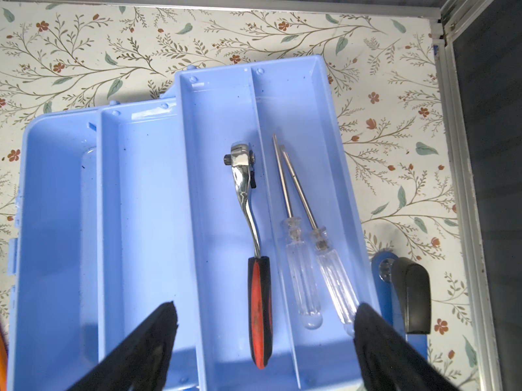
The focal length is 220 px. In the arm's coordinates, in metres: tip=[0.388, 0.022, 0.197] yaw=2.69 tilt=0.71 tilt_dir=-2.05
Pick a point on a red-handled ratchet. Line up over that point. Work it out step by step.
Red-handled ratchet: pixel (258, 287)
Where the gripper would land: (261, 292)
Offset right in the image ≈ -0.002 m
Offset up in the image ≈ 0.002 m
Image right, in the arm's axes = (cos(yaw), sin(yaw)) = (cos(2.69), sin(2.69)) = (-0.900, 0.436)
Image up, in the arm's axes = (-sin(yaw), cos(yaw)) = (-0.436, -0.900)
Move = offset right × image right + offset up × image up = -0.002 × (-0.900, 0.436) + 0.002 × (-0.436, -0.900) = (0.001, -0.003) m
Goal = tip + move = (0.388, 0.022) + (0.001, -0.003) = (0.389, 0.019) m
Distance to move = √(0.001² + (-0.003)²) = 0.003 m
Lined up before moving (within 0.02 m)? 0.003 < 0.02, so yes
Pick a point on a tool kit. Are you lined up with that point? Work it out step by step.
Tool kit: pixel (146, 203)
Where the gripper would land: (261, 292)
Offset right in the image ≈ -0.110 m
Offset up in the image ≈ 0.067 m
Image right, in the arm's axes = (cos(yaw), sin(yaw)) = (cos(2.69), sin(2.69)) = (-0.900, 0.436)
Image up, in the arm's axes = (-sin(yaw), cos(yaw)) = (-0.436, -0.900)
Move = offset right × image right + offset up × image up = -0.110 × (-0.900, 0.436) + 0.067 × (-0.436, -0.900) = (0.070, -0.108) m
Goal = tip + move = (0.388, 0.022) + (0.070, -0.108) = (0.458, -0.086) m
Distance to move = √(0.070² + (-0.108)²) = 0.129 m
Lined up (within 0.02 m)? 0.129 ≥ 0.02, so no
